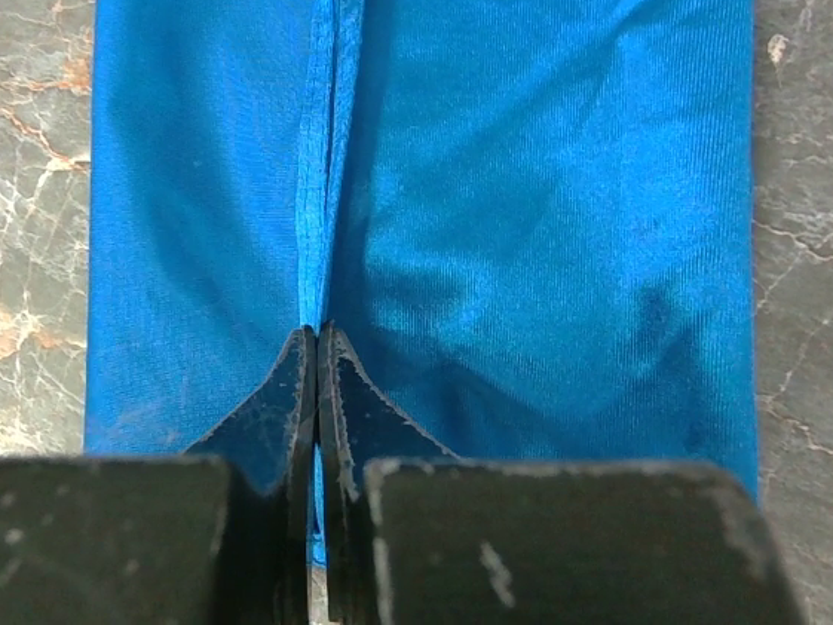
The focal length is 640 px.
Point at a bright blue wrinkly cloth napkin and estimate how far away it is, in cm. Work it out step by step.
Position in the image: (423, 97)
Endpoints: (92, 201), (750, 201)
Span in pixels = 750 - 92 = 658 px
Physical span ≈ 15.7 cm
Distance from the camera = focal length · physical span / span in pixels = 640 · 15.7 / 658 = 15.3 cm
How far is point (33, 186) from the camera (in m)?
0.199
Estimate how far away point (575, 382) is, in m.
0.139
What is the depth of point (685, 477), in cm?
3.4
